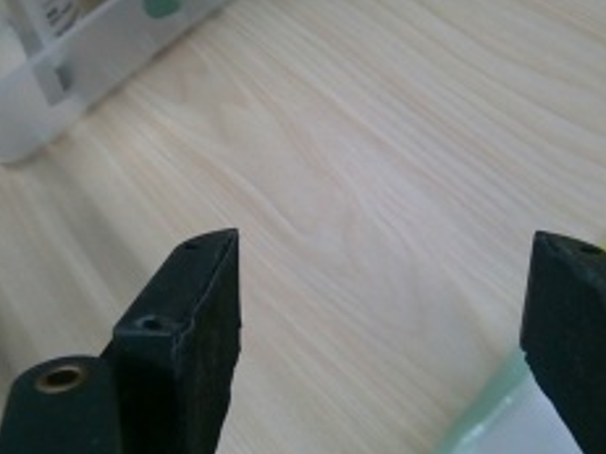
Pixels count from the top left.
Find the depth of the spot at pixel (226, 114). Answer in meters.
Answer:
0.307 m
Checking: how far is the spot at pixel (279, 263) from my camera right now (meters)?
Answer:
0.256 m
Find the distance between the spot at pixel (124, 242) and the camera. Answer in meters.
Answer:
0.281 m
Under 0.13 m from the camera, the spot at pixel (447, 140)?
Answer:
no
